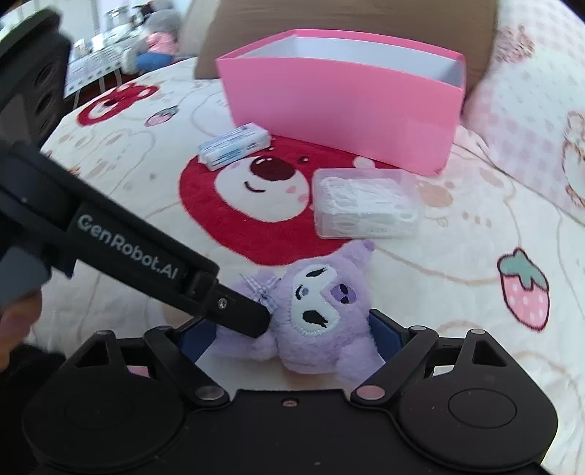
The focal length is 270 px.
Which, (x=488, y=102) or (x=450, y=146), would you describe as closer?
(x=450, y=146)

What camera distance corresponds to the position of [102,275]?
0.642ft

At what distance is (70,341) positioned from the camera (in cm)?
15.1

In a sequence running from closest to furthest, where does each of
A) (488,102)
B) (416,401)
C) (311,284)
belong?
(416,401) → (311,284) → (488,102)

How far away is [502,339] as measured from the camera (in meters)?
0.142

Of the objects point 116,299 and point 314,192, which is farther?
point 314,192

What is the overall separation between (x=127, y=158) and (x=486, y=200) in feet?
1.504

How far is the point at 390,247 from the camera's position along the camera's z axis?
0.673ft

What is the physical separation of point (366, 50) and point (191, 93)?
1.158ft

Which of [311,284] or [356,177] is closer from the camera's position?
[311,284]

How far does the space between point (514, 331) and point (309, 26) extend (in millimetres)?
517

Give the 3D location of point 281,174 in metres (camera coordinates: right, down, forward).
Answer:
(-0.007, -0.079, 0.267)

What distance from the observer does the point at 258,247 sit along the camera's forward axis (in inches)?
8.38

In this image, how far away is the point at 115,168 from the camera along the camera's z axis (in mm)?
314

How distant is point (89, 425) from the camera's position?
0.123 ft

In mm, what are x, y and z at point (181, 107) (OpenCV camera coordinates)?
(-200, -269, 425)

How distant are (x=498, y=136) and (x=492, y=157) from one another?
0.030 m

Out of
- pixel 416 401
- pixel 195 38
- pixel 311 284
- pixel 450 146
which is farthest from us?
pixel 195 38

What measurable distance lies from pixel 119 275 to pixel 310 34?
1.560 ft

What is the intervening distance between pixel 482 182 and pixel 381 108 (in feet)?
0.462

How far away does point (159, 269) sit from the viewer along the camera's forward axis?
75 mm

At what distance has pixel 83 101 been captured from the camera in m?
0.804

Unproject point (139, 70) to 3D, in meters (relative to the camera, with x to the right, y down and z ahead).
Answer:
(-0.632, -0.770, 0.827)
